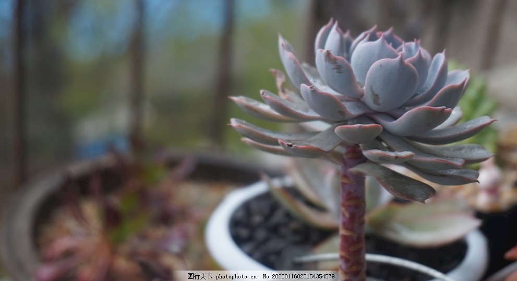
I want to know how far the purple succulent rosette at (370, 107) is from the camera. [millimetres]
278 mm.
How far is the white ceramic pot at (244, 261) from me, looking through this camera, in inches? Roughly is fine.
14 in.
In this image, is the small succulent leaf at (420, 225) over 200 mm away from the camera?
Yes.
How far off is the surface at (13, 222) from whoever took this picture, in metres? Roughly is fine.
0.49 m.
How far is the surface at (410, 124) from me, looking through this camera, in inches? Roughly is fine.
10 in.
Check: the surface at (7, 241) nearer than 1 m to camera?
Yes.
